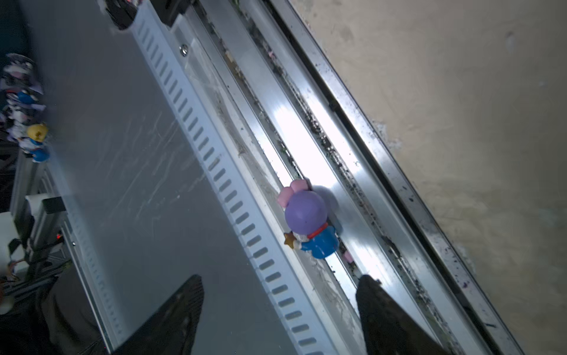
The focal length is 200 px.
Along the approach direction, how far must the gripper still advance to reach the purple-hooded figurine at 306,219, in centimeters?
4.2 centimeters or so.
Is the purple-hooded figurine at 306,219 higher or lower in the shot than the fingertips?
The purple-hooded figurine at 306,219 is higher in the shot.
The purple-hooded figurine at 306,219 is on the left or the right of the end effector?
Right!
